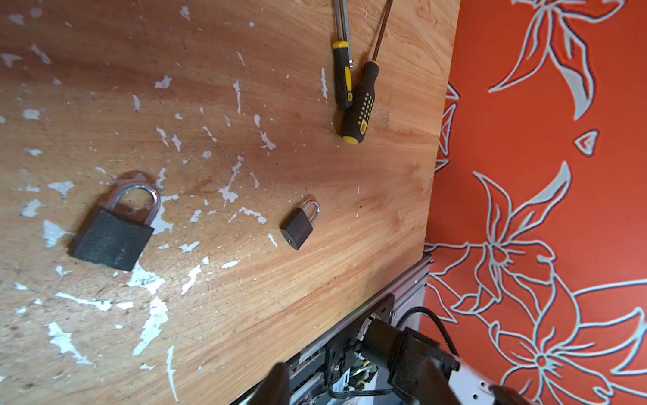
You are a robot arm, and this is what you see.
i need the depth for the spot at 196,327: 24.9 cm
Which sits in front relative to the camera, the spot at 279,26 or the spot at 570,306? the spot at 279,26
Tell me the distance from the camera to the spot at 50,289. 17.7 cm
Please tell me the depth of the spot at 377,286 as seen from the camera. 49.9 cm
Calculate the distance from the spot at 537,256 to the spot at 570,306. 10.7 cm
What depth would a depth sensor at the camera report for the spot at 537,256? 56.2 cm
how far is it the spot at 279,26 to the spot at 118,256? 20.1 cm
